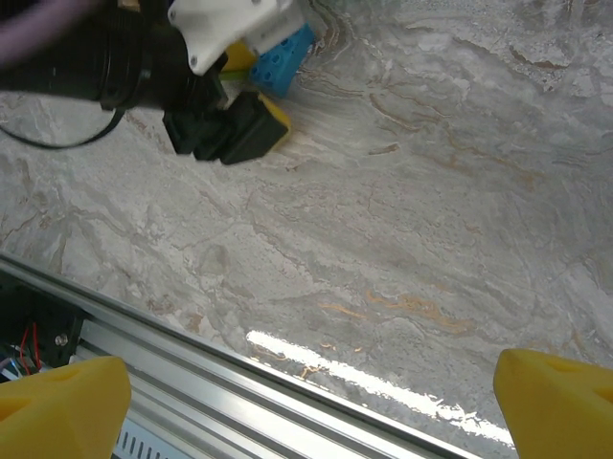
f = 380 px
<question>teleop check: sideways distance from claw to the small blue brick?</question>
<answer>0.031 metres to the left.</answer>
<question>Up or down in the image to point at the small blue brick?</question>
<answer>Up.</answer>
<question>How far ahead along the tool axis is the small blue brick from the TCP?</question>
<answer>Approx. 0.271 metres.</answer>
